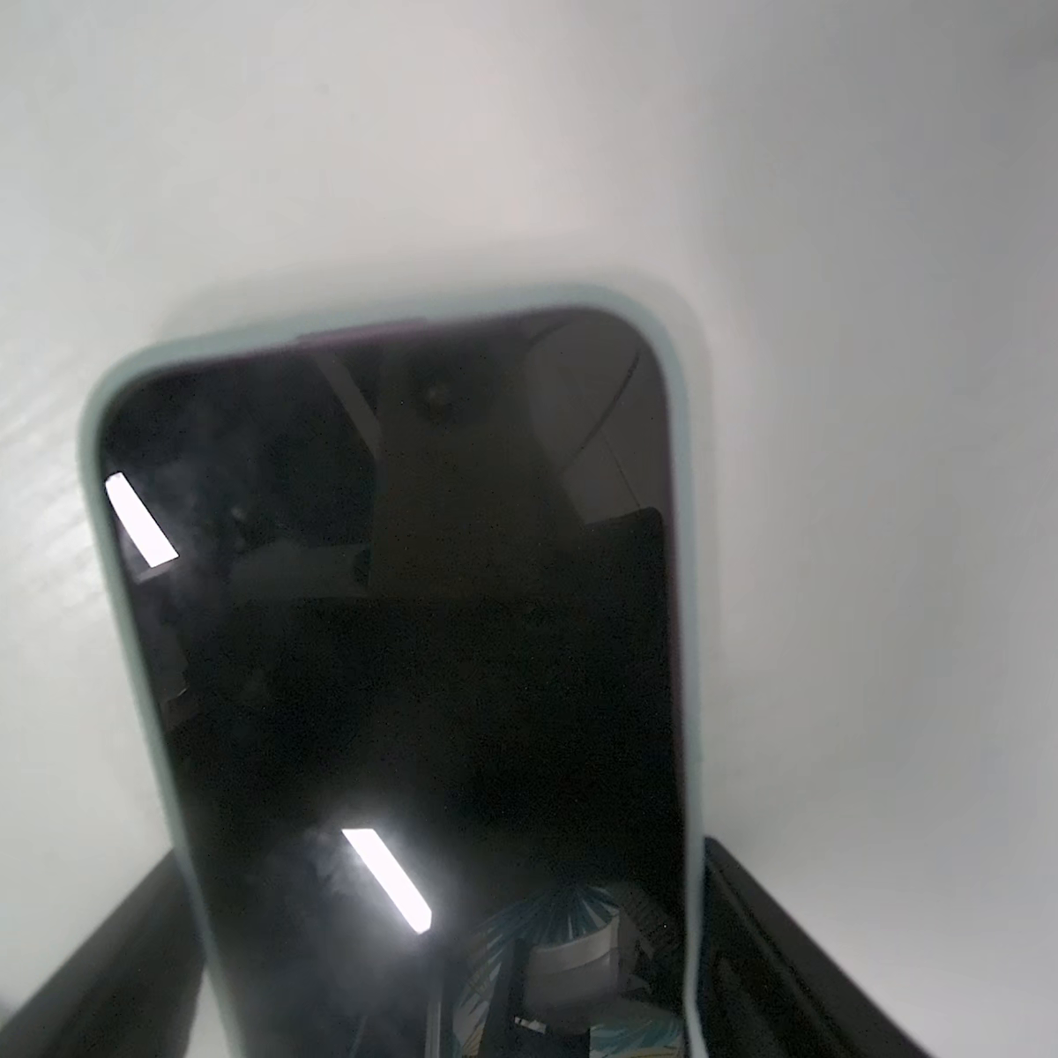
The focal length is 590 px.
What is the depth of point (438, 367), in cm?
7.0
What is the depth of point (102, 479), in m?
0.075
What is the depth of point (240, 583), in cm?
7.6
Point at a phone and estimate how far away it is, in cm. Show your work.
Position in the image: (412, 875)
Edges: (145, 700), (683, 669)
Size in the image = √((683 − 145)² + (700 − 669)²) = 539 px
Real size ≈ 7.3 cm
Distance = focal length × real size / size in the image = 590 × 7.3 / 539 = 8.0 cm
